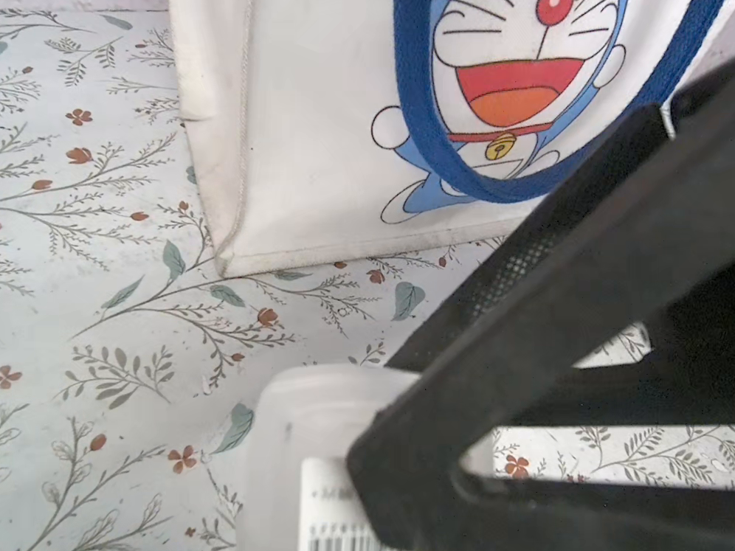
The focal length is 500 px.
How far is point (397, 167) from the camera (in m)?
0.274
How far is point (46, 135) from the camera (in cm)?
32.4
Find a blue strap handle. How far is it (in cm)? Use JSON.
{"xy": [449, 162], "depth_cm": 24.4}
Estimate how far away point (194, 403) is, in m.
0.246
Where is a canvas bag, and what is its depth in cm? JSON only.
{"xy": [421, 33], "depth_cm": 19.5}
